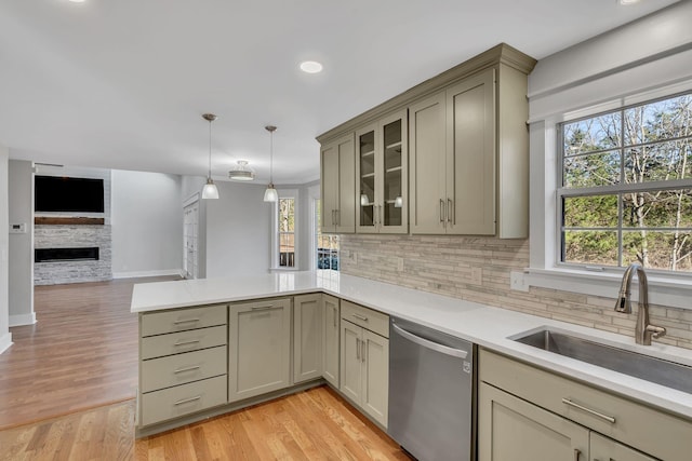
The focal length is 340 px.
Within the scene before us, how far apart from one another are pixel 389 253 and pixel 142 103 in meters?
2.33

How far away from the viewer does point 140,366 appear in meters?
2.16

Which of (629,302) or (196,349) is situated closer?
(629,302)

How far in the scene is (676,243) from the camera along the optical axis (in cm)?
157

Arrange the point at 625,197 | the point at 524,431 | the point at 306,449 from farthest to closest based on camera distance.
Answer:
the point at 306,449
the point at 625,197
the point at 524,431

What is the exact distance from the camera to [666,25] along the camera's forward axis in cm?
146

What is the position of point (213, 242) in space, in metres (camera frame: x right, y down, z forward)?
(-2.54, 0.23, 6.50)

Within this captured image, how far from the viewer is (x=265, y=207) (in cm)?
688

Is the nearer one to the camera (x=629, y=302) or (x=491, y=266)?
(x=629, y=302)

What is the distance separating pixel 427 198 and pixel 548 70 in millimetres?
962

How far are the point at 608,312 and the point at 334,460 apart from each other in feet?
5.60

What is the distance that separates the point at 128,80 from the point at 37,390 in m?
2.71

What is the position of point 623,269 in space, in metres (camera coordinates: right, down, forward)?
(1.40, 0.20, 1.71)

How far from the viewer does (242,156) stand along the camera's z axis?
4434 millimetres

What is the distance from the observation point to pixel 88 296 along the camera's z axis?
22.4 feet

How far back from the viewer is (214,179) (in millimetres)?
6340

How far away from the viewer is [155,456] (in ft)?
6.68

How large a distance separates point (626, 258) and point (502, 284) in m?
0.64

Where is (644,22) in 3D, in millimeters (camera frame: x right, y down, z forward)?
(1340, -935, 1518)

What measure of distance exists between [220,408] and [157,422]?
16.2 inches

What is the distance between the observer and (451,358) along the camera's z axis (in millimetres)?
1695

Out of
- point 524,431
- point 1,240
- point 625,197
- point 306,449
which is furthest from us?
point 1,240

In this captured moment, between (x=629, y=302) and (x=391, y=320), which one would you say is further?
(x=391, y=320)
